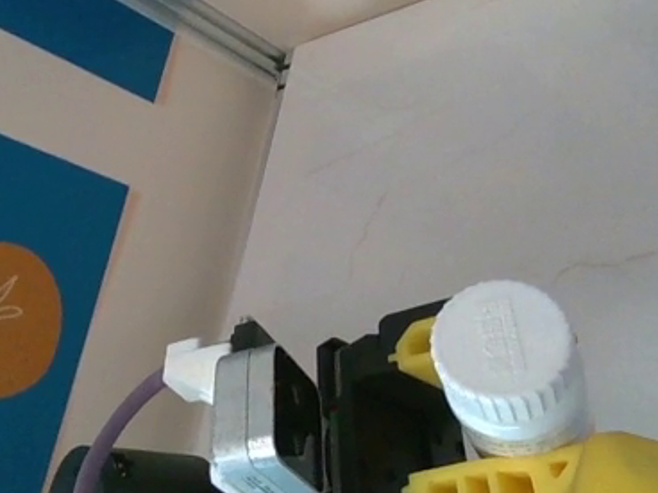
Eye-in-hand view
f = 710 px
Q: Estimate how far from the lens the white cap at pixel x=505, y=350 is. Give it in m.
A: 0.201
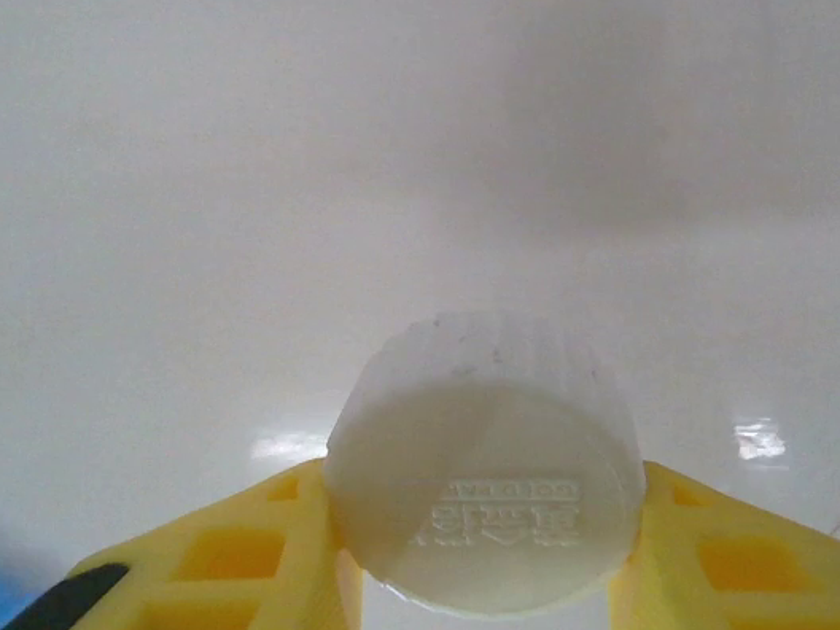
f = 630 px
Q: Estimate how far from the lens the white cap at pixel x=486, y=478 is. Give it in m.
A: 0.077
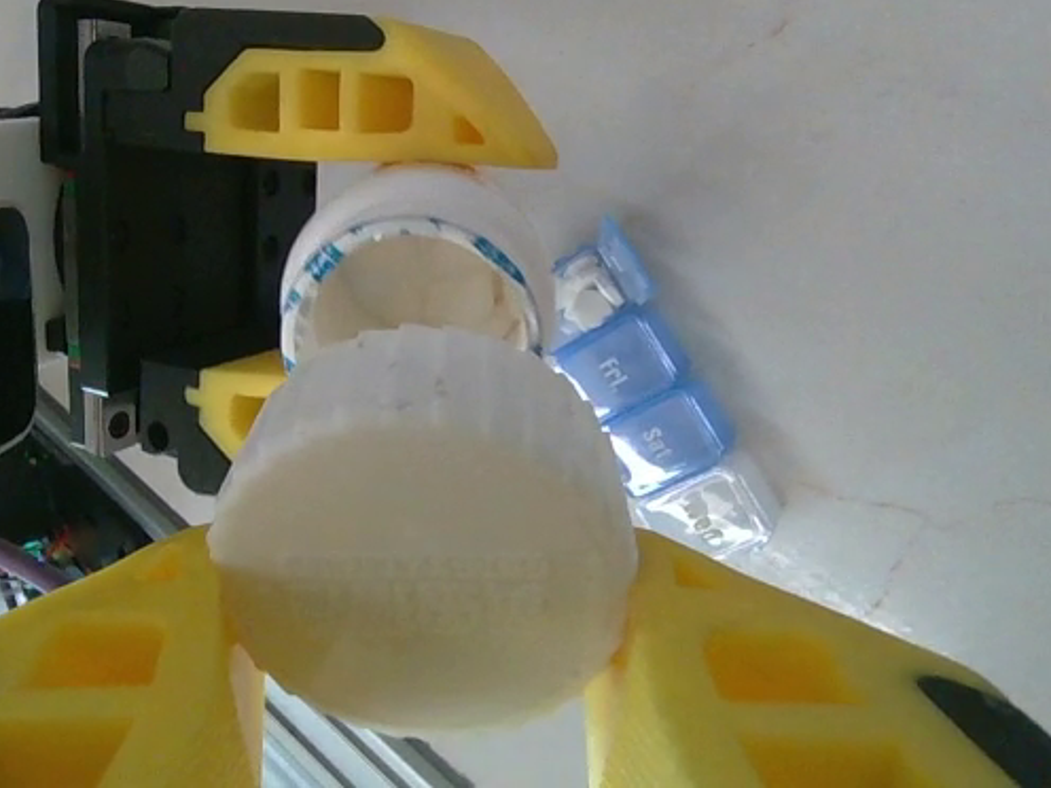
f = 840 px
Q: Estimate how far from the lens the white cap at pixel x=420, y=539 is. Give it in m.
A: 0.074
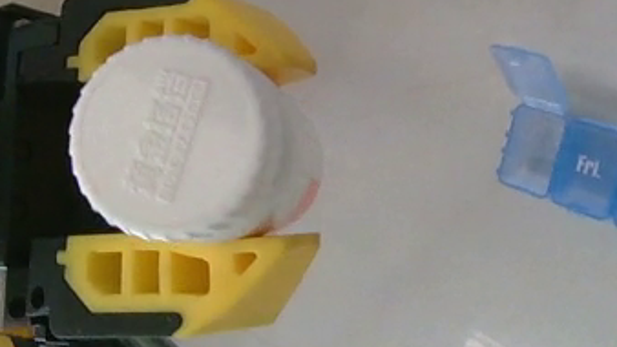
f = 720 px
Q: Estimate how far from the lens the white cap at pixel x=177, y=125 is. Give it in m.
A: 0.141
